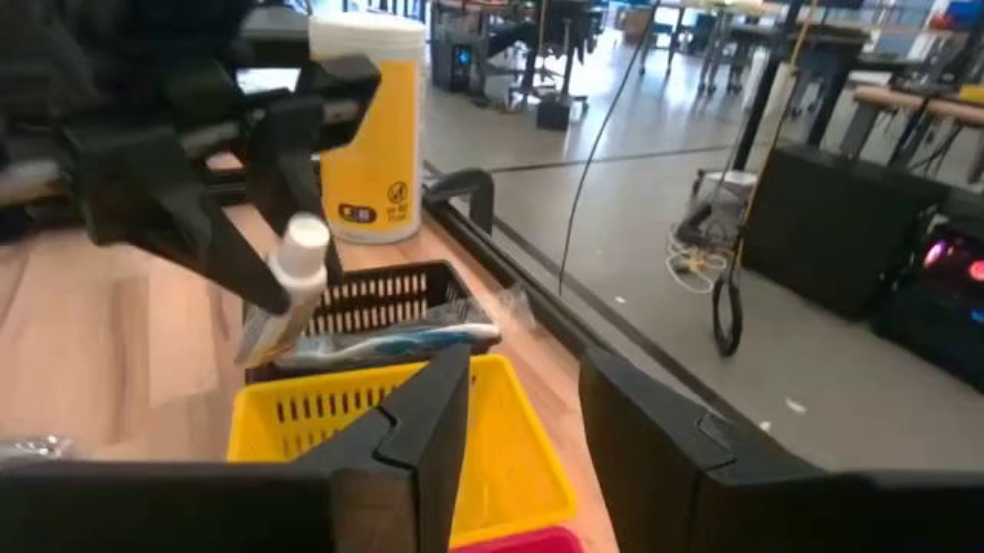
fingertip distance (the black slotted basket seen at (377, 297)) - 30.5 centimeters
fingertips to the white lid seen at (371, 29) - 41.5 centimeters
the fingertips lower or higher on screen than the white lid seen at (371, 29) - lower
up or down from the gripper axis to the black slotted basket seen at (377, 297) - down
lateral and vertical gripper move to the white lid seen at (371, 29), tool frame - left 11.4 centimeters, up 10.7 centimeters
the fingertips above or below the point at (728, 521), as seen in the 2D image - above
